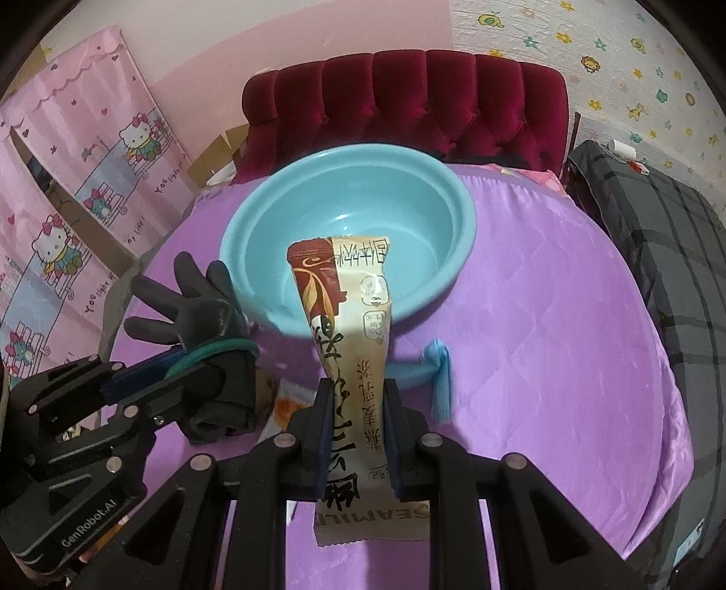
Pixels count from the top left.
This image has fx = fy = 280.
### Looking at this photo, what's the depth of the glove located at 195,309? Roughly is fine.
Roughly 13 cm

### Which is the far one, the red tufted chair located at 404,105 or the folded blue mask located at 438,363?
The red tufted chair

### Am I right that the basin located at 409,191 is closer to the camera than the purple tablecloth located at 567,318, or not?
No

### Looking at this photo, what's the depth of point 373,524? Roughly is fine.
Roughly 10 cm

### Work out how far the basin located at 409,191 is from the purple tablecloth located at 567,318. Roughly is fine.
Roughly 25 cm

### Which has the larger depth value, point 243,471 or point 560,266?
Point 560,266

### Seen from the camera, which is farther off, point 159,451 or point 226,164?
Point 226,164

